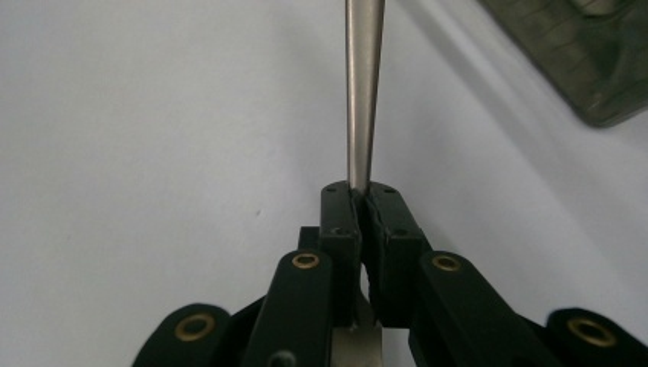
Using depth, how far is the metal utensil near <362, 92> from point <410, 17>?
About 0.094 m
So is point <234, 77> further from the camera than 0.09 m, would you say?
Yes
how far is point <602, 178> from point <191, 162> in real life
About 0.169 m
